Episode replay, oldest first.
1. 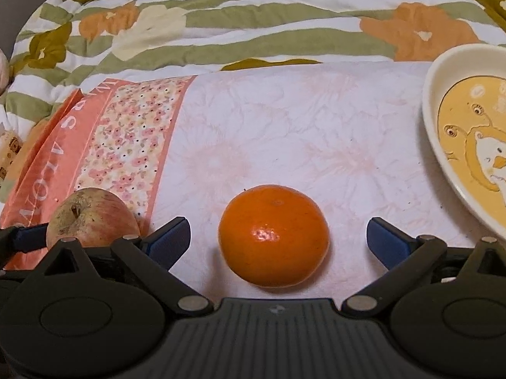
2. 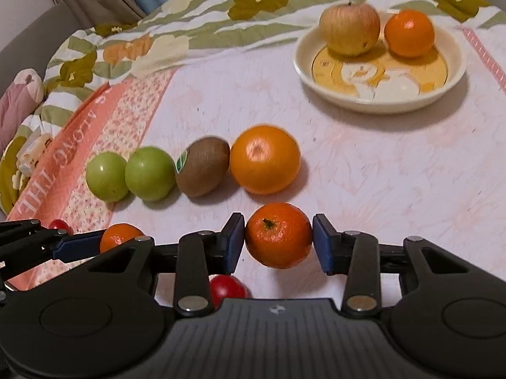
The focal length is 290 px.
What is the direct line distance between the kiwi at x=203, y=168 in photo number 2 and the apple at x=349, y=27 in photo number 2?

21.3 centimetres.

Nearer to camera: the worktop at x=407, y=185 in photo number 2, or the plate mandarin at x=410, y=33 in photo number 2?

The worktop.

